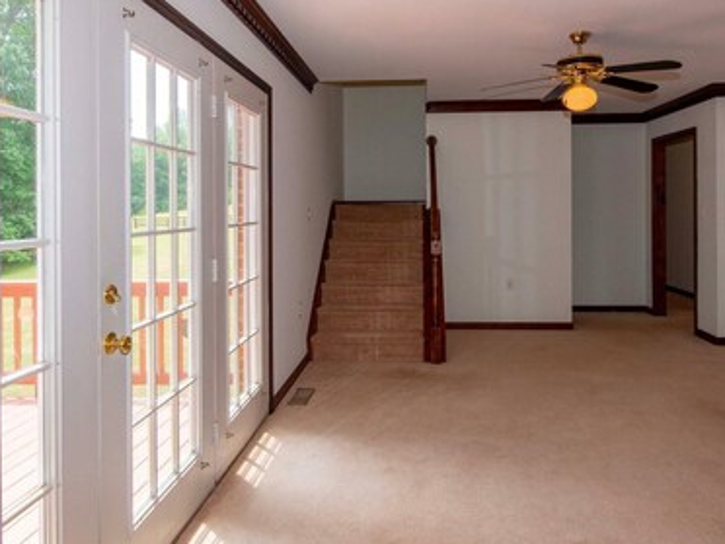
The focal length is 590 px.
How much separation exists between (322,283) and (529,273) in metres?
2.25

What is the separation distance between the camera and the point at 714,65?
4.52 m

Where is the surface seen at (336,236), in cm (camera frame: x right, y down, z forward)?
(-27, -38, 616)

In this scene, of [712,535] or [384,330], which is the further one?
[384,330]

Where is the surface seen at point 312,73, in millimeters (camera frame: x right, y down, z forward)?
(-412, -1662, 4805)

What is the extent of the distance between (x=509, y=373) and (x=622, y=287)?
3.28 m

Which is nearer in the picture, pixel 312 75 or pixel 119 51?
pixel 119 51

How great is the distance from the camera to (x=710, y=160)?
5500mm

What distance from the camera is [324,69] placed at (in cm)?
470

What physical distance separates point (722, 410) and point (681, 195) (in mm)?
5750

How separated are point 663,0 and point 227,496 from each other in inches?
133

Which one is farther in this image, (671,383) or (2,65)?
(671,383)

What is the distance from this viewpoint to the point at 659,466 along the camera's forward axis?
3.02 m

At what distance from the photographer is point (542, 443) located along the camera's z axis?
11.0 feet

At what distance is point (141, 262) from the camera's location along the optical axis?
2094 millimetres

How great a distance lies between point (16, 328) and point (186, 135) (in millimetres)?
1176

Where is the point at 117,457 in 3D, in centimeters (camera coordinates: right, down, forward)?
(-76, 57, 194)

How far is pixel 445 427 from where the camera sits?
3.60 metres

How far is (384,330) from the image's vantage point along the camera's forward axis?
5238 millimetres

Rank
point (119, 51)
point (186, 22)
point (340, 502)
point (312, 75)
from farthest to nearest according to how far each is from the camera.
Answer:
point (312, 75)
point (340, 502)
point (186, 22)
point (119, 51)

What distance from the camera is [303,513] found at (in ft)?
8.72

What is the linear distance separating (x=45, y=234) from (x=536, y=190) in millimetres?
5383

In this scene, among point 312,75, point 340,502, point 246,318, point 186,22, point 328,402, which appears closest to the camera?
point 186,22
